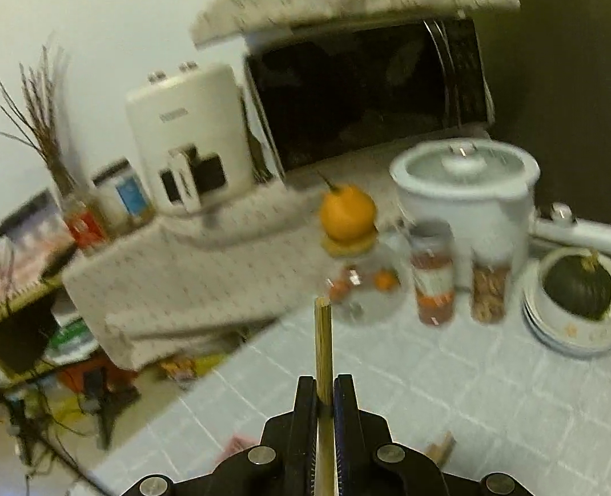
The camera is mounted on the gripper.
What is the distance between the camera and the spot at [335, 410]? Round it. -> about 10 centimeters
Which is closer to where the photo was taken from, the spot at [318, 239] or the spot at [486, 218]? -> the spot at [486, 218]
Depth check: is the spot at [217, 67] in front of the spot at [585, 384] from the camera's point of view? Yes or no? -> no
